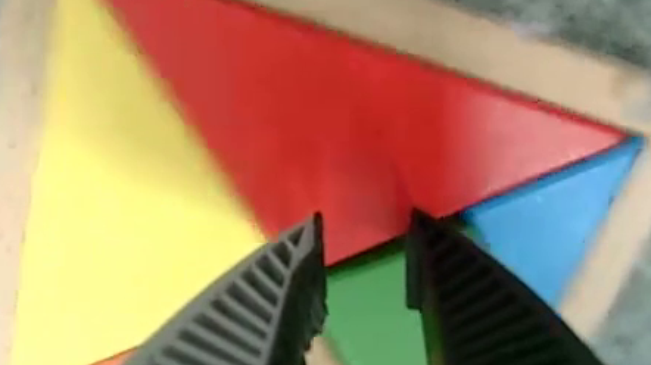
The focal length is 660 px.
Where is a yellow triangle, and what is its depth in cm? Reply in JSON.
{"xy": [136, 222], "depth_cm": 12.9}
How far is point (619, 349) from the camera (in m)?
0.15
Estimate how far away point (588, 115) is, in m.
0.12
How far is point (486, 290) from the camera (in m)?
0.10
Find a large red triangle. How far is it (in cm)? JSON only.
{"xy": [335, 125], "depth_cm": 12.0}
